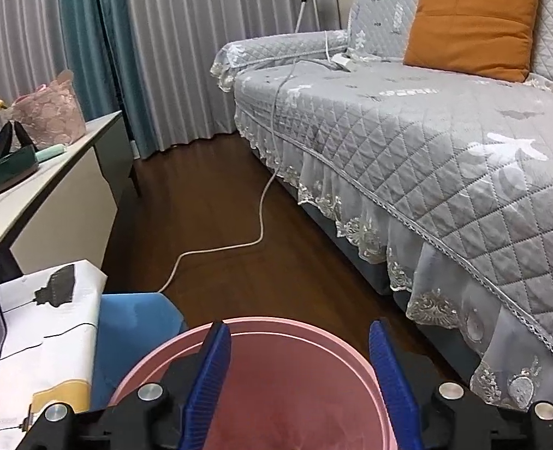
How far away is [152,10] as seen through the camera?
1669mm

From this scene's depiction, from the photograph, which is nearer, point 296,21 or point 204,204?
point 204,204

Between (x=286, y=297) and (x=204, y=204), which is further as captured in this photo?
(x=204, y=204)

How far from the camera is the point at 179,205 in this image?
4.216 feet

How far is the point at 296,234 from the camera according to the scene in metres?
0.959

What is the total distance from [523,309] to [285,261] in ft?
2.116

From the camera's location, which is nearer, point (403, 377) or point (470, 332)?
point (403, 377)

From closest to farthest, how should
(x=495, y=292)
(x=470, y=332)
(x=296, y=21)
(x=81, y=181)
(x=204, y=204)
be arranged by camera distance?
(x=495, y=292) < (x=470, y=332) < (x=81, y=181) < (x=204, y=204) < (x=296, y=21)

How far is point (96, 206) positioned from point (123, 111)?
1.461 meters

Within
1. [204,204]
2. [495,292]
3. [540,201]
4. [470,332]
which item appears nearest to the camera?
[540,201]

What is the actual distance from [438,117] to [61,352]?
48.8 cm

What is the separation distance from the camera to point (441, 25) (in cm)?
83.6

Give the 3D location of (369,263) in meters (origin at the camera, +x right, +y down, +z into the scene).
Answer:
(0.165, 0.068, 0.574)

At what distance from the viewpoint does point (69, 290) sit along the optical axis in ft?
1.018

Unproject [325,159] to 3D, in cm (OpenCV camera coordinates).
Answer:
(9.7, -13.1, 65.7)

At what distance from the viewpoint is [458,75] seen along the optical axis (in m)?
0.750

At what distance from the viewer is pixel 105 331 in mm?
345

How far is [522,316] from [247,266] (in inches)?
27.15

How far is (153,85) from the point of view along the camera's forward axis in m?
1.881

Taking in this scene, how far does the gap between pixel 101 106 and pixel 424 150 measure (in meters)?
2.026

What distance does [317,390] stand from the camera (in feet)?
1.054

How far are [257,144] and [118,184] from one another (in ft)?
1.804

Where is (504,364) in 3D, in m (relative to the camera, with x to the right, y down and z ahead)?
(0.246, 0.148, 0.278)
